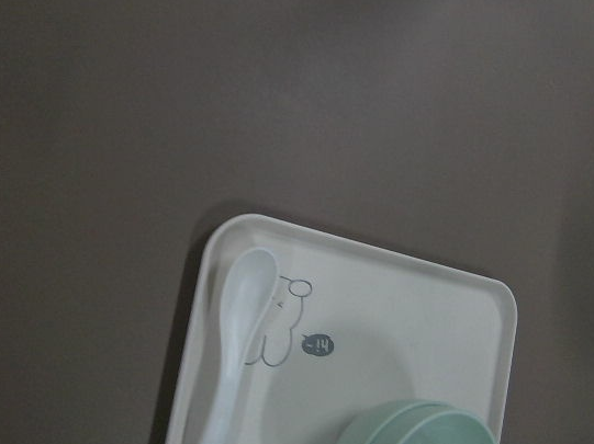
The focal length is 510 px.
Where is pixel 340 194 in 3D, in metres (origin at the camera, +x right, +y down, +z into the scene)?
(0.033, -0.021, 0.385)

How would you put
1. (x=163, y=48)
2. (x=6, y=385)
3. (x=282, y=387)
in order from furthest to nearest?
(x=282, y=387)
(x=163, y=48)
(x=6, y=385)

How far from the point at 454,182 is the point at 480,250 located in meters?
0.07

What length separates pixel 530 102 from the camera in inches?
19.67

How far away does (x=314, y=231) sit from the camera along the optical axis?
361 millimetres

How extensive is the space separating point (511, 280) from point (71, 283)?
1.256 feet

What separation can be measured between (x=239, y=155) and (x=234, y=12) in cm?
9.5

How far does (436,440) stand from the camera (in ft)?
1.21

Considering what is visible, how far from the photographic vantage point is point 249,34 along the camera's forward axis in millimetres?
348

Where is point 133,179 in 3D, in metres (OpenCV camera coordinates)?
(-0.099, -0.026, 0.308)

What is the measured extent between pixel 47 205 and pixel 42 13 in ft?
0.35

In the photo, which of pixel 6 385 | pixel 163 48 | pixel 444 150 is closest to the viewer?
pixel 6 385

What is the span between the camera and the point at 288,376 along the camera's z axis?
0.36 m

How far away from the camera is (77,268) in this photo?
29.1 centimetres

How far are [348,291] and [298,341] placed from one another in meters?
0.06

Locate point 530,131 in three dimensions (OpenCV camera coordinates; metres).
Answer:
(0.226, -0.088, 0.499)

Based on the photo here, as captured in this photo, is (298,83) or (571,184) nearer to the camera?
(298,83)

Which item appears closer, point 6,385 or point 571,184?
point 6,385

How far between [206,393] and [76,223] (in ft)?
0.43

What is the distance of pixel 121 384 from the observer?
301 millimetres

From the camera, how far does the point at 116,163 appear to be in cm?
30.3

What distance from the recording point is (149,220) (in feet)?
1.02

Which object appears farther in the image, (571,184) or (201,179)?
(571,184)
